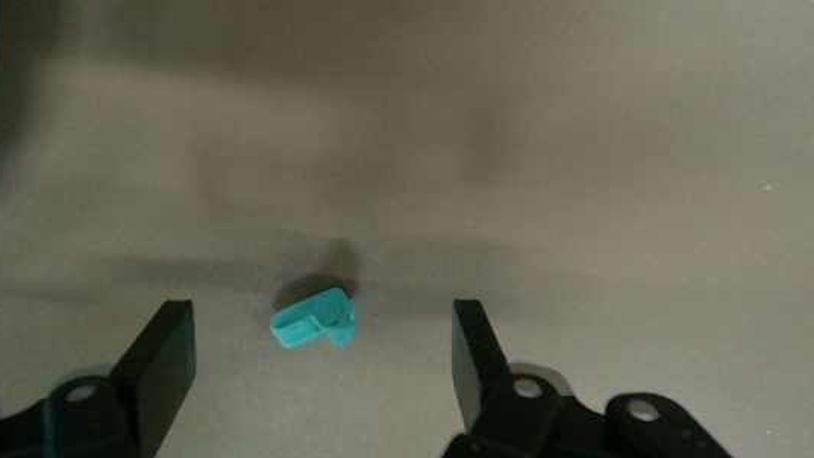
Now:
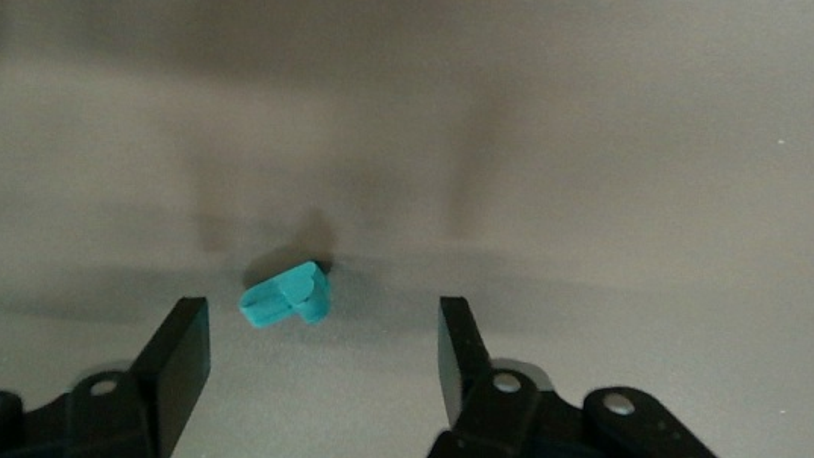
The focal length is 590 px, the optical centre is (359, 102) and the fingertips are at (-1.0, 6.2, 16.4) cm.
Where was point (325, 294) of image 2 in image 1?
[350, 317]
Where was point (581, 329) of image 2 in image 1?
[592, 330]
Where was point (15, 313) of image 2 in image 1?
[60, 301]
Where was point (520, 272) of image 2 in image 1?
[531, 273]
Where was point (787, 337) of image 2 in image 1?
[793, 341]
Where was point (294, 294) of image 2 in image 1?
[322, 318]
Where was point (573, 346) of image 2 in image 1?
[585, 345]
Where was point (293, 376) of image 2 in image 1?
[315, 392]
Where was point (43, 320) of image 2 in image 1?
[82, 309]
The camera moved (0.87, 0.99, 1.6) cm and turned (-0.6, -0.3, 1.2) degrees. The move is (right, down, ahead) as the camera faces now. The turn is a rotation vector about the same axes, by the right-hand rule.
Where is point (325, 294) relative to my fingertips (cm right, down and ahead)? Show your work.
In image 1: (350, 317)
Lens distortion: small
Without the rotation = (350, 317) rotated by (0.6, 0.3, -1.2) degrees = (358, 310)
Disparity in x = 358 − 325 = 33 px
Pixels from centre = 358 − 359 = -1 px
Depth = (focal length × move right − pixels from centre × move ahead) ÷ disparity = (590 × 0.87 − (-1) × 1.6) ÷ 33 = (513.3 − (-1.6)) ÷ 33 = 514.9 ÷ 33 = 15.6 cm
Right of the camera = (x − centre x) × depth ÷ focal length = (325 − 359) × 15.6 ÷ 590 = -0.9 cm
Down from the camera = (y − centre y) × depth ÷ focal length = (294 − 102) × 15.6 ÷ 590 = 5.1 cm
Offset = (right, down, depth) − fingertips = (-0.9, 5.1, 15.6) − (-1.0, 6.2, 16.4) = (0.1, -1.1, -0.8) cm
Is that point where the fingertips would close? maybe
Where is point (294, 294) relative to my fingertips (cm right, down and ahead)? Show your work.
In image 1: (322, 318)
Lens distortion: small
Without the rotation = (322, 318) rotated by (0.6, 0.3, -1.2) degrees = (330, 312)
Disparity in x = 330 − 294 = 36 px
Pixels from centre = 330 − 359 = -29 px
Depth = (focal length × move right − pixels from centre × move ahead) ÷ disparity = (590 × 0.87 − (-29) × 1.6) ÷ 36 = (513.3 − (-46.4)) ÷ 36 = 559.7 ÷ 36 = 15.5 cm
Right of the camera = (x − centre x) × depth ÷ focal length = (294 − 359) × 15.5 ÷ 590 = -1.7 cm
Down from the camera = (y − centre y) × depth ÷ focal length = (294 − 102) × 15.5 ÷ 590 = 5.0 cm
Offset = (right, down, depth) − fingertips = (-1.7, 5.0, 15.5) − (-1.0, 6.2, 16.4) = (-0.7, -1.2, -0.9) cm
Is that point where the fingertips would close? maybe
